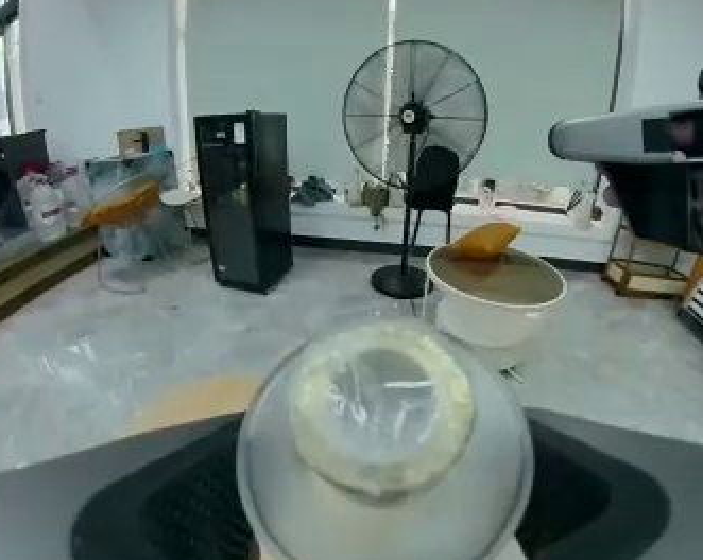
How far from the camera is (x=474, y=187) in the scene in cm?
241.4

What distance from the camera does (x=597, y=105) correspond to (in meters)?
1.873

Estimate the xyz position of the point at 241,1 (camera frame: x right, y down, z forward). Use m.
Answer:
(-0.934, -2.201, 1.975)

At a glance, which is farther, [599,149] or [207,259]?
[207,259]

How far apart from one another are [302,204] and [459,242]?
1465mm

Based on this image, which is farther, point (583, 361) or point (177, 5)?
point (177, 5)

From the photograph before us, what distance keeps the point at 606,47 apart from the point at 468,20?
1123 millimetres

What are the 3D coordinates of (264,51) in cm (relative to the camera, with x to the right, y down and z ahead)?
(-72.3, -178.8, 215.4)

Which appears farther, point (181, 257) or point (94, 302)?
point (181, 257)

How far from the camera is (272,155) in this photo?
5.892 feet

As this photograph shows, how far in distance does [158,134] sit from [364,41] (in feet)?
6.195

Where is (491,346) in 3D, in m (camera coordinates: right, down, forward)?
(0.591, 0.293, 1.284)

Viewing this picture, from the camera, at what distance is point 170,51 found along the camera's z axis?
2110 millimetres

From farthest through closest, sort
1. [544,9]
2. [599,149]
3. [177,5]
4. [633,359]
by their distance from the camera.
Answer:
1. [177,5]
2. [544,9]
3. [633,359]
4. [599,149]

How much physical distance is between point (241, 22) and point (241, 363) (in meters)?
2.542

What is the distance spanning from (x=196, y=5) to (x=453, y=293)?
3030 millimetres

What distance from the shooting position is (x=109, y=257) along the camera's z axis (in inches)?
97.34

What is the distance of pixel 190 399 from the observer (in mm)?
722

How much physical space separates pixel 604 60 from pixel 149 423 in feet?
10.760

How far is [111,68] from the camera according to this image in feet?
7.254

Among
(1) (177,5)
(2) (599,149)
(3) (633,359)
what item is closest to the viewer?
(2) (599,149)

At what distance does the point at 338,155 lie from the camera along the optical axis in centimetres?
245.1

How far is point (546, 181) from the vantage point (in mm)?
2261
